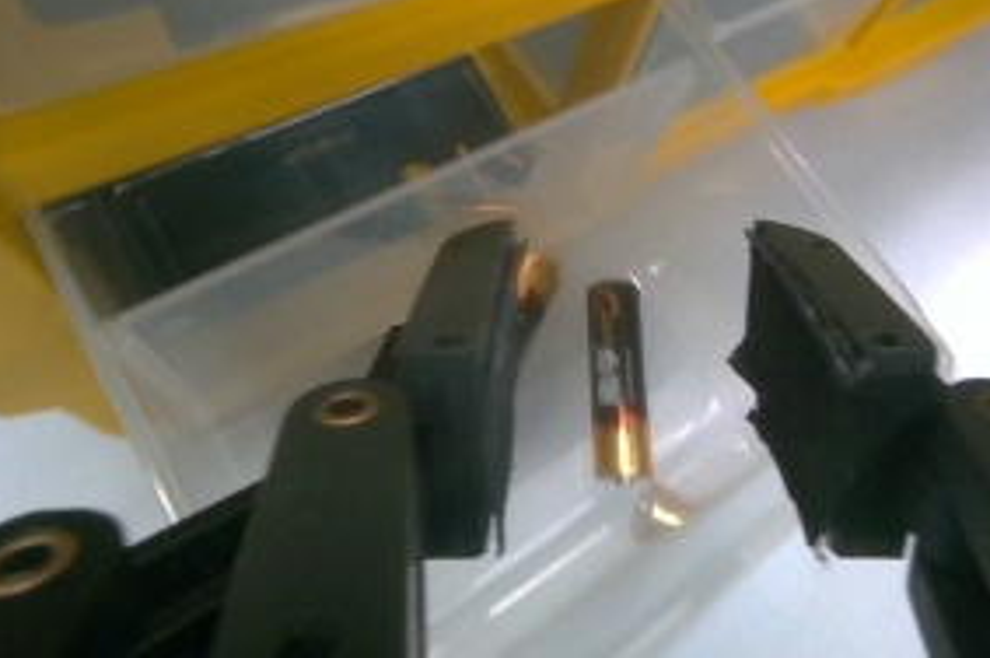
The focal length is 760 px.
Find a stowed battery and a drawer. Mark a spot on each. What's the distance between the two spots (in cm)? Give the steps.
Stowed battery: at (617, 379), depth: about 18.7 cm
Drawer: at (257, 292), depth: about 12.9 cm
Offset in the image plane: about 7.0 cm
Depth offset = 18.7 - 12.9 = 5.8 cm
Distance = sqrt(offset in the image plane^2 + depth offset^2) = sqrt(7.0^2 + 5.8^2) = 9.1 cm
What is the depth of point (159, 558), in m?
0.063
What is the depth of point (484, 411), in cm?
7.7
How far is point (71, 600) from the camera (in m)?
0.053
